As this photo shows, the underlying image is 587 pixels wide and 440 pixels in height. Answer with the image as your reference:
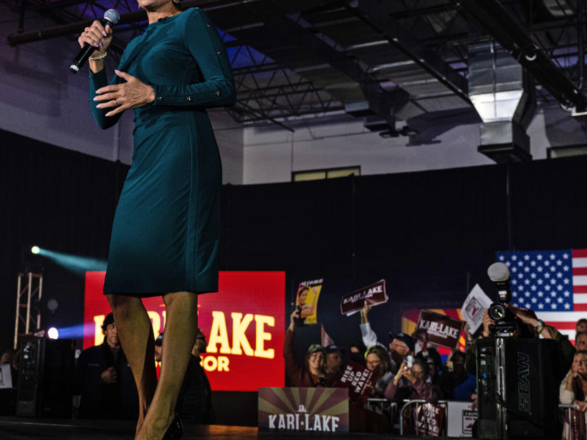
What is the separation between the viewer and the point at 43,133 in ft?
42.0

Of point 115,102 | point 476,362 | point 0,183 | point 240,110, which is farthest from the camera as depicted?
point 240,110

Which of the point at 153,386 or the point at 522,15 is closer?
the point at 153,386

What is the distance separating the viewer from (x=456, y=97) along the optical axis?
15710 millimetres

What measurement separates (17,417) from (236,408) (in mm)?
6612

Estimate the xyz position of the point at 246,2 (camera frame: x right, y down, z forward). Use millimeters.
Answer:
(-521, -2440, 9547)

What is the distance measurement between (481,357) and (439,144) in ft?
40.7

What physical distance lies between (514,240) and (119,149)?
21.4 ft

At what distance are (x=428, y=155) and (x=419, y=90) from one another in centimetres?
262

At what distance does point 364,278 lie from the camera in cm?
1322

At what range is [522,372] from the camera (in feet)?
13.4

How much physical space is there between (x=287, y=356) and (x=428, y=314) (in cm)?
282

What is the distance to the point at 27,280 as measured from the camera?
11944 millimetres

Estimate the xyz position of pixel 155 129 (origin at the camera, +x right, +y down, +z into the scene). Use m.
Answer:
(-0.31, -0.20, 1.88)

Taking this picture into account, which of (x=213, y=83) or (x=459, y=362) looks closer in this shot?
(x=213, y=83)

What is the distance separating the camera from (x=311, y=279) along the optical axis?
44.3 feet

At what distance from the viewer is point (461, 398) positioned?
24.4 feet

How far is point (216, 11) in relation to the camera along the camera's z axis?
9902 millimetres

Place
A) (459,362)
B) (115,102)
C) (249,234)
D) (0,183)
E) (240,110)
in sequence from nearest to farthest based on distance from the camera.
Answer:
(115,102)
(459,362)
(0,183)
(249,234)
(240,110)

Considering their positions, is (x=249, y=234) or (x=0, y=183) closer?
(x=0, y=183)

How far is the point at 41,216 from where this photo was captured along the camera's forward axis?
1214 centimetres

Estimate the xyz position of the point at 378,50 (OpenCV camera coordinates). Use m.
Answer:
(1.16, -2.34, 11.84)

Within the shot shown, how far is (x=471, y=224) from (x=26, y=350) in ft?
27.7
